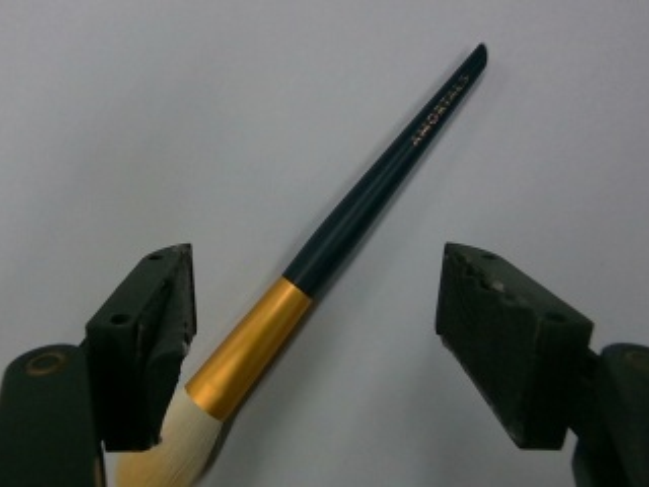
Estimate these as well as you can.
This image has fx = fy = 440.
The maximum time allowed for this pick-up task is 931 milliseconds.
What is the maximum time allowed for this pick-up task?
The maximum time allowed is 931 milliseconds.
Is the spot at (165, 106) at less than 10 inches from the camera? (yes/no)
yes
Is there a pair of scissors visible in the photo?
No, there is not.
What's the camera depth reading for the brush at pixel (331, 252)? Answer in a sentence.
Measured from the camera, the brush at pixel (331, 252) is 5.6 inches away.
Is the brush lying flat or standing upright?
The brush is lying flat on the surface.
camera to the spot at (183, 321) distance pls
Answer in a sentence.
The camera sees the spot at (183, 321) at a depth of 3.2 inches.
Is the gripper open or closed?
It is open.
